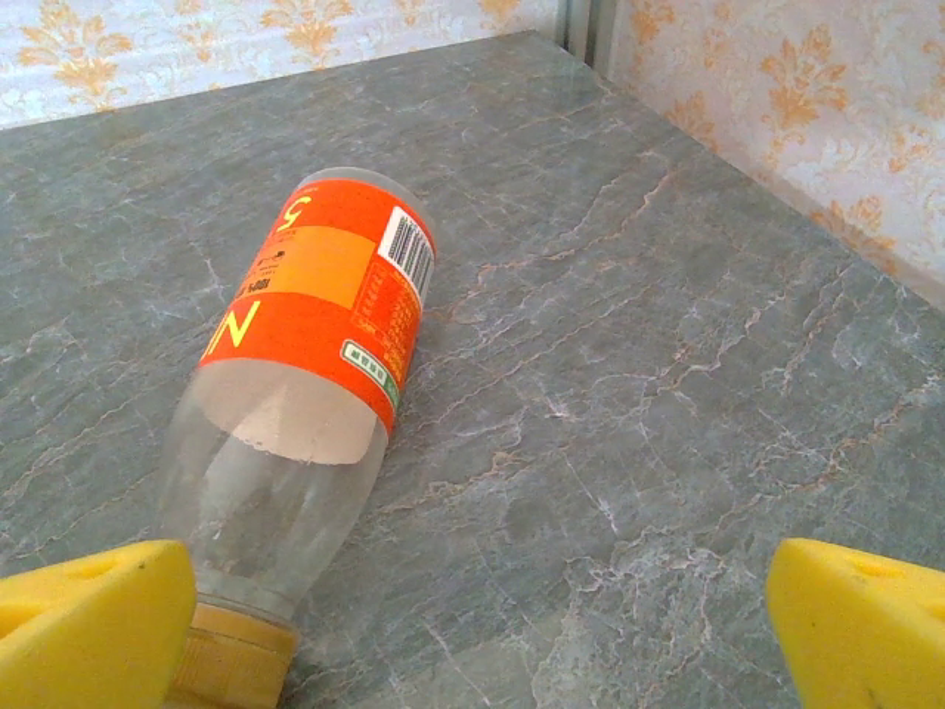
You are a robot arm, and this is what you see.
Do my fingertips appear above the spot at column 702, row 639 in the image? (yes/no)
yes
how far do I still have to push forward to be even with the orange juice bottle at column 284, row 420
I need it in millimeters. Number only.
53
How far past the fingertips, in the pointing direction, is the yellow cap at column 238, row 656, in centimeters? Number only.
1.1
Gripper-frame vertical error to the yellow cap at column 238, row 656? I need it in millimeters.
37 down
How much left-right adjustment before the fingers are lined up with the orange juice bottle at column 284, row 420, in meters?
0.049 to the left
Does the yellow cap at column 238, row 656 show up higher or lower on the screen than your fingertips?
lower
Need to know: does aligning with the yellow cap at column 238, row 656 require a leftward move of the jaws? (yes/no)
yes
